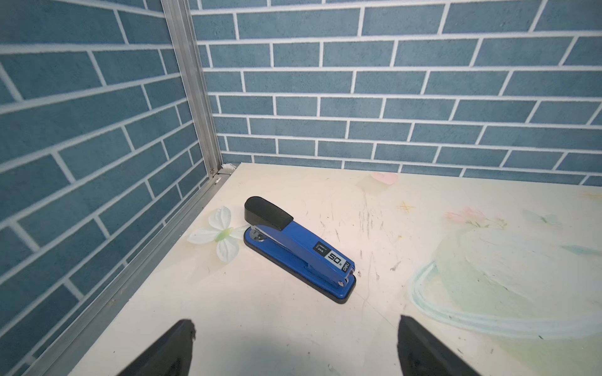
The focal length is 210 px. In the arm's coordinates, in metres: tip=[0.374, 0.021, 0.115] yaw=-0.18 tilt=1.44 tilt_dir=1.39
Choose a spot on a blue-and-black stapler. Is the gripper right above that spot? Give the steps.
Blue-and-black stapler: pixel (297, 251)
Where the gripper would land: below the image
Offset right in the image ≈ 0.004 m
Offset up in the image ≈ 0.112 m
Image right, in the arm's axes = (cos(yaw), sin(yaw)) = (cos(-0.18), sin(-0.18)) = (0.984, -0.179)
Image up, in the arm's axes = (-sin(yaw), cos(yaw)) = (0.179, 0.984)
Move = offset right × image right + offset up × image up = 0.004 × (0.984, -0.179) + 0.112 × (0.179, 0.984) = (0.024, 0.109) m
New position = tip + move = (0.374, 0.021) + (0.024, 0.109) = (0.398, 0.130) m
Distance to move = √(0.024² + 0.109²) = 0.112 m
Lined up (within 0.02 m)? 0.112 ≥ 0.02, so no
